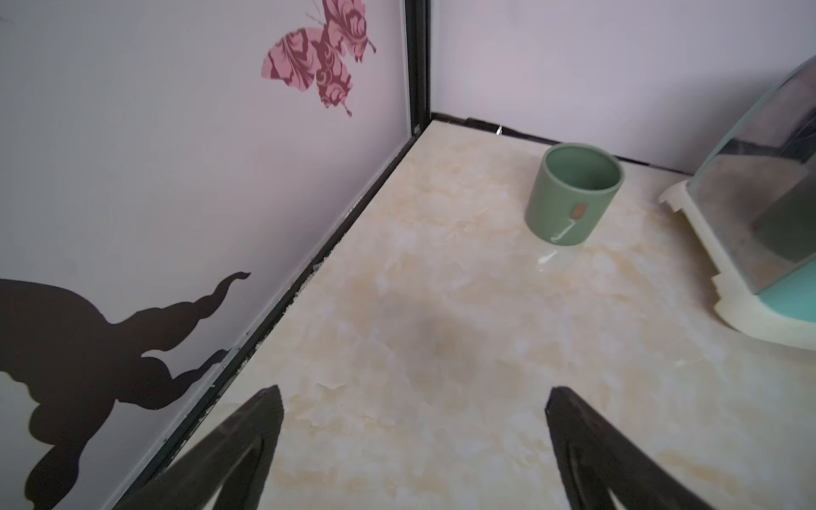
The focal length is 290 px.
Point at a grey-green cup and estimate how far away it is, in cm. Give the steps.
Location: (556, 224)
Edge pixels: (538, 173), (603, 213)
Size in the image = √((603 − 538)² + (213 − 173)²) = 76 px
Actual size ≈ 7.5 cm
Depth = focal length × actual size / size in the image = 290 × 7.5 / 76 = 28.6 cm
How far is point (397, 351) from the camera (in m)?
0.270
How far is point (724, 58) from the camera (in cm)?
34.2
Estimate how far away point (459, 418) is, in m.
0.235
